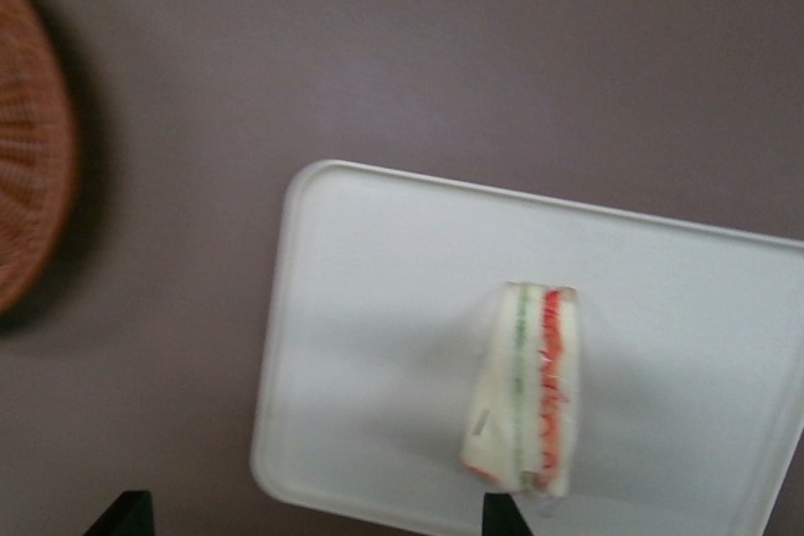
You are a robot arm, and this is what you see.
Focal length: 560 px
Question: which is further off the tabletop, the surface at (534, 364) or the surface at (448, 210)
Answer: surface at (534, 364)

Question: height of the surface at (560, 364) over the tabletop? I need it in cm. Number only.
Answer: 3.9

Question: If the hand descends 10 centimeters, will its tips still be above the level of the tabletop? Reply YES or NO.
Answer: YES

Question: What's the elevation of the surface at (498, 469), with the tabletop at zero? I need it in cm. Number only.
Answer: 5.1

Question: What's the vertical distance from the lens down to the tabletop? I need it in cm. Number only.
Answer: 39.9

